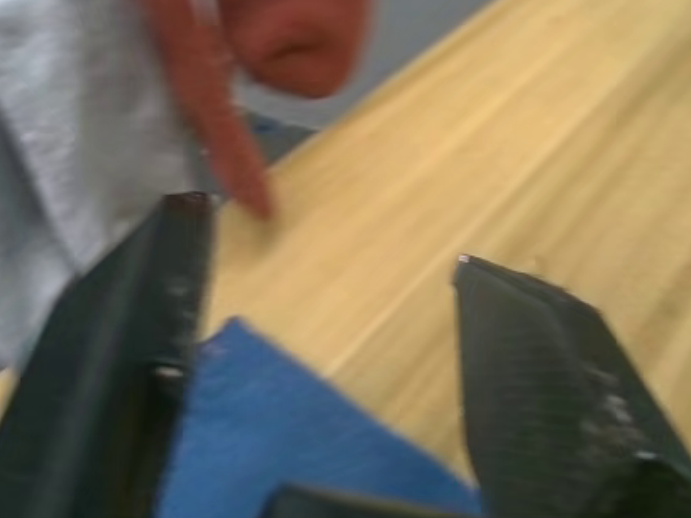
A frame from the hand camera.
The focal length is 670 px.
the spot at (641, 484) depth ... 6.6 centimetres
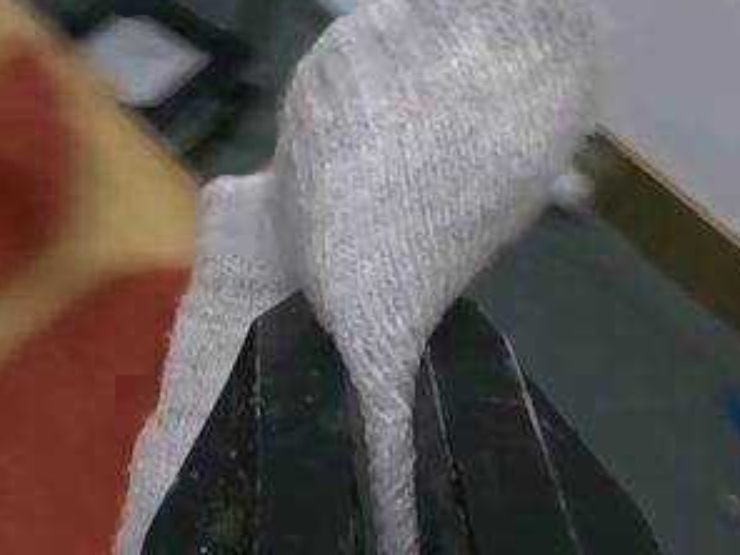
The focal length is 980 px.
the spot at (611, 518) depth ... 6.8 centimetres
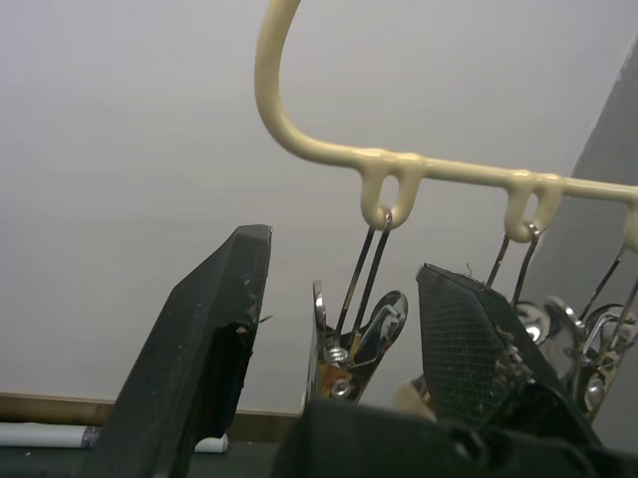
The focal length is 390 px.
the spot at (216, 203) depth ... 65.2 centimetres
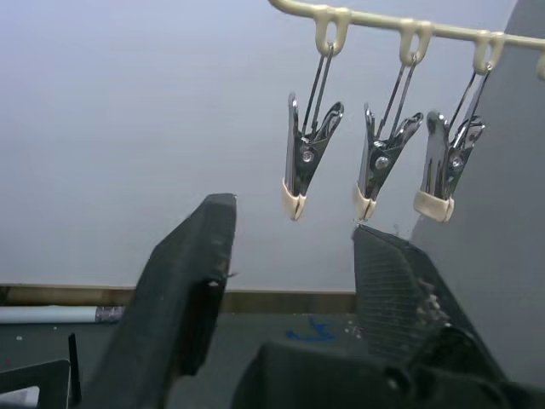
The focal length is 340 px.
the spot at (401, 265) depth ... 7.7 centimetres
